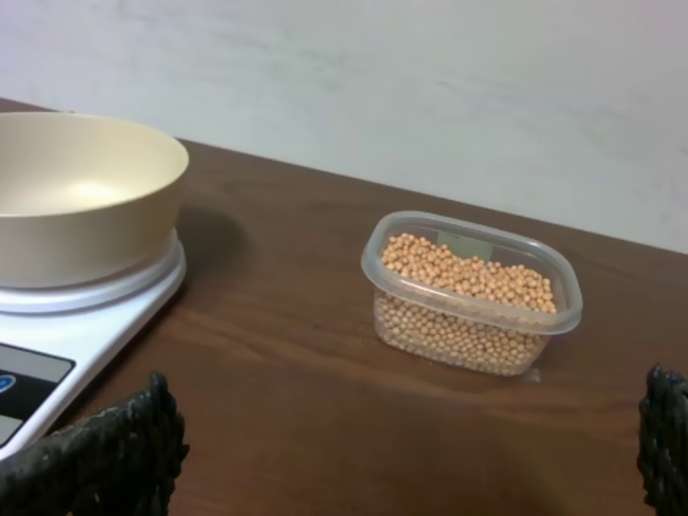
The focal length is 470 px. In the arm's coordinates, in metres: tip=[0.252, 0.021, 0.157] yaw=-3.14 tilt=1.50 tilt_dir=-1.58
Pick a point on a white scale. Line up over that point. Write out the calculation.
White scale: pixel (35, 338)
Where the gripper would land: below the picture
Error right in the picture ≈ -0.200 m
Error up in the picture ≈ 0.147 m
Picture right, in the arm's axes = (cos(yaw), sin(yaw)) = (cos(-3.14), sin(-3.14)) = (-1.000, -0.002)
Picture up, in the arm's axes = (-sin(yaw), cos(yaw)) = (0.002, -1.000)
Move = error right · picture right + error up · picture up = -0.200 · (-1.000, -0.002) + 0.147 · (0.002, -1.000) = (0.200, -0.147) m
Target = tip + move = (0.252, 0.021) + (0.200, -0.147) = (0.452, -0.126) m
Distance to move = √(0.200² + (-0.147)²) = 0.248 m
Lined up already (within 0.02 m)? 0.248 ≥ 0.02, so no
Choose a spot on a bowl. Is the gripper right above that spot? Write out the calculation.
Bowl: pixel (63, 178)
Where the gripper would land: below the picture
Error right in the picture ≈ -0.256 m
Error up in the picture ≈ 0.275 m
Picture right, in the arm's axes = (cos(yaw), sin(yaw)) = (cos(-3.14), sin(-3.14)) = (-1.000, -0.002)
Picture up, in the arm's axes = (-sin(yaw), cos(yaw)) = (0.002, -1.000)
Move = error right · picture right + error up · picture up = -0.256 · (-1.000, -0.002) + 0.275 · (0.002, -1.000) = (0.257, -0.274) m
Target = tip + move = (0.252, 0.021) + (0.257, -0.274) = (0.509, -0.253) m
Distance to move = √(0.257² + (-0.274)²) = 0.376 m
Lined up (within 0.02 m)? 0.376 ≥ 0.02, so no
